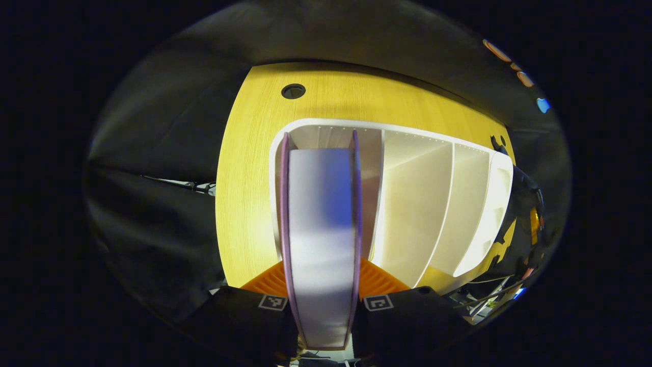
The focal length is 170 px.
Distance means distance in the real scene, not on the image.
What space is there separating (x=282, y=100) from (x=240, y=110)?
0.090 meters

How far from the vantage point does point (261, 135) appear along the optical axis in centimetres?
26.4

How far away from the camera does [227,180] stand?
256mm

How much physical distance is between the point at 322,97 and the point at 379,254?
0.379 metres

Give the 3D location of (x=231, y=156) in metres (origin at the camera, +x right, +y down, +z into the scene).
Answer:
(-0.176, -0.060, 0.257)

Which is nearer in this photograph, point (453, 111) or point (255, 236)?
point (255, 236)

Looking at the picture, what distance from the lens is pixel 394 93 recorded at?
0.305 m

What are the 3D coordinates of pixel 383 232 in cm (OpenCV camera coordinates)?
(11.0, 10.5, 29.5)

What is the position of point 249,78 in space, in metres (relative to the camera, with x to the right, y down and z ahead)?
(-0.182, -0.280, 0.266)

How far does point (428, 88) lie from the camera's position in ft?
1.043

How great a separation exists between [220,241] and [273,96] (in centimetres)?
34.6

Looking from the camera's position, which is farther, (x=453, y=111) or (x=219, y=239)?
(x=453, y=111)

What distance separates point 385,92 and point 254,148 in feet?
1.029

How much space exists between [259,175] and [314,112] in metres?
0.164

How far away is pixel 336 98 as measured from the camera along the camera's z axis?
28.6 cm

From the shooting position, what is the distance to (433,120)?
0.316m

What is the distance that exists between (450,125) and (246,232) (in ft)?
1.857

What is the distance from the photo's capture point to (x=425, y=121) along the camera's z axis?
1.020ft

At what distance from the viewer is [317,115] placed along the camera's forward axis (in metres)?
0.278

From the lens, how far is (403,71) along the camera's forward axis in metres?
0.272
